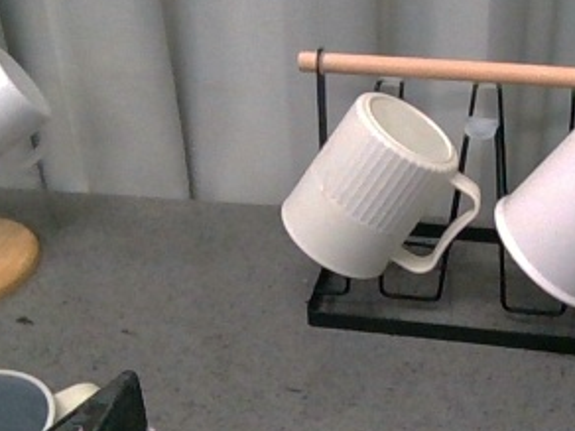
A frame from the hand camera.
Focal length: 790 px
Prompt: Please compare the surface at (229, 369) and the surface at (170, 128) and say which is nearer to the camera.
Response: The surface at (229, 369).

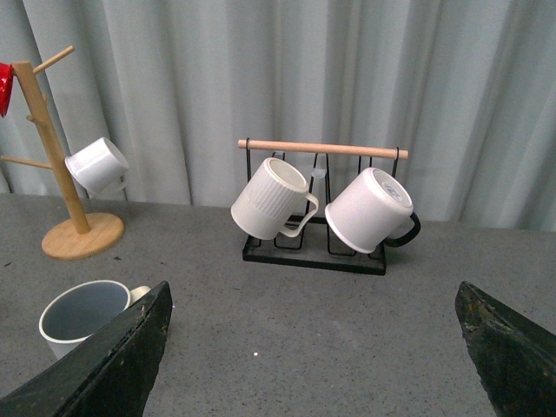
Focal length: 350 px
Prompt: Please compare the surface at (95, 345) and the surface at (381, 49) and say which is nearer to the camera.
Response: The surface at (95, 345).

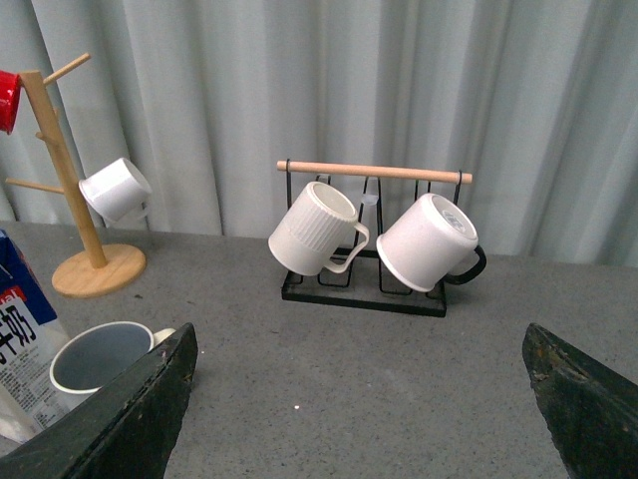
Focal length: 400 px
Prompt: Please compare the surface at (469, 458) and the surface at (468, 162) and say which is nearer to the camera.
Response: The surface at (469, 458).

